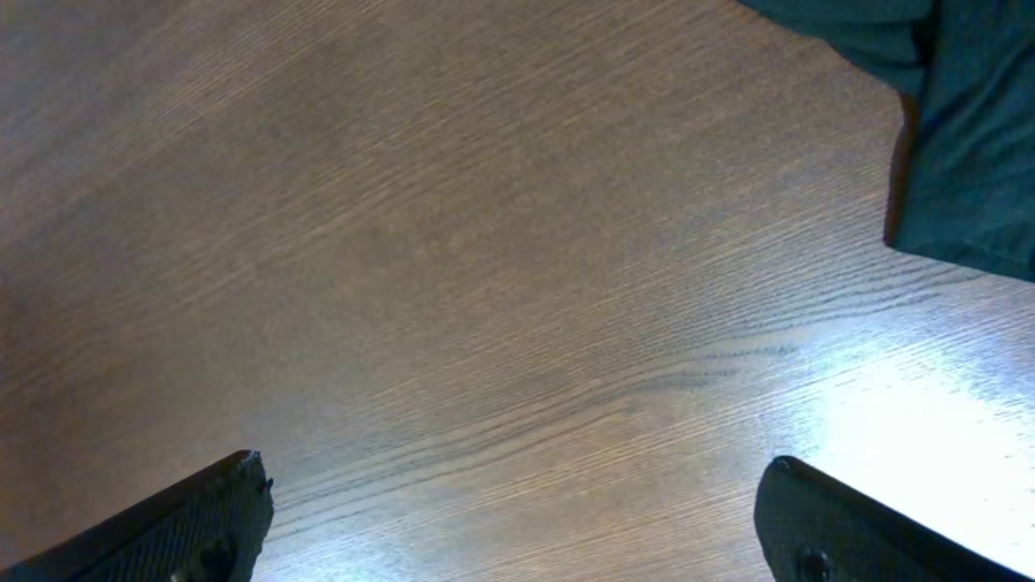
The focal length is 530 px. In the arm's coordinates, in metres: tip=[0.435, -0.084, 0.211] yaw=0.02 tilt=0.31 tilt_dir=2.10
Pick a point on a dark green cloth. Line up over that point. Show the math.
Dark green cloth: pixel (946, 47)
Going straight down, the gripper lands at: (572, 290)
Offset right in the image ~ 0.172 m
Offset up in the image ~ 0.124 m
Image right, in the arm's axes = (cos(yaw), sin(yaw)) = (cos(0.02), sin(0.02)) = (1.000, 0.020)
Image up, in the arm's axes = (-sin(yaw), cos(yaw)) = (-0.020, 1.000)
Move = offset right * image right + offset up * image up = 0.172 * (1.000, 0.020) + 0.124 * (-0.020, 1.000) = (0.170, 0.127) m
Goal = tip + move = (0.435, -0.084) + (0.170, 0.127) = (0.605, 0.043) m
Distance to move = sqrt(0.170**2 + 0.127**2) = 0.212 m
Lined up already (within 0.02 m)? 0.212 >= 0.02, so no
